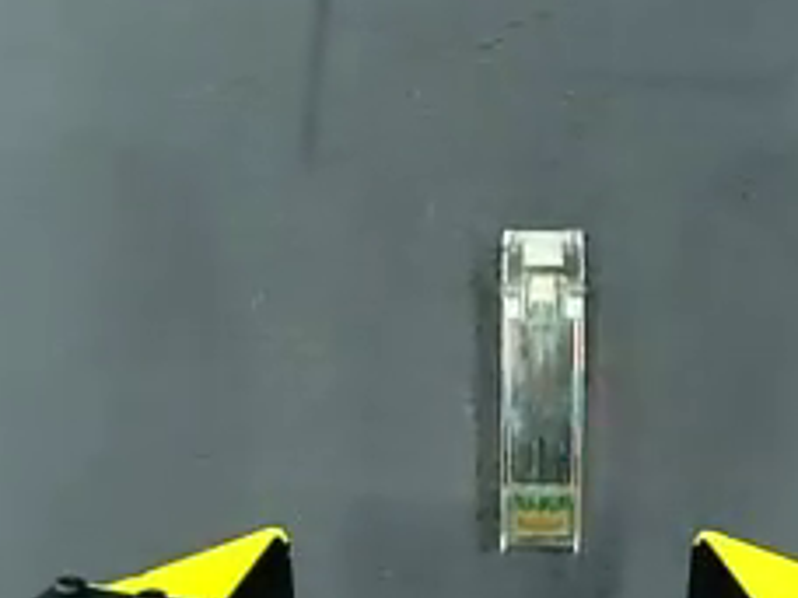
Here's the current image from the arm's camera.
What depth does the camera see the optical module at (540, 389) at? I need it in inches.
The optical module at (540, 389) lies at roughly 5.1 in from the camera.

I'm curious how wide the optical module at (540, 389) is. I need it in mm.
In reality, the optical module at (540, 389) is 16 mm wide.

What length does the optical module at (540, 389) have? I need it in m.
The overall length of the optical module at (540, 389) works out to 0.058 m.

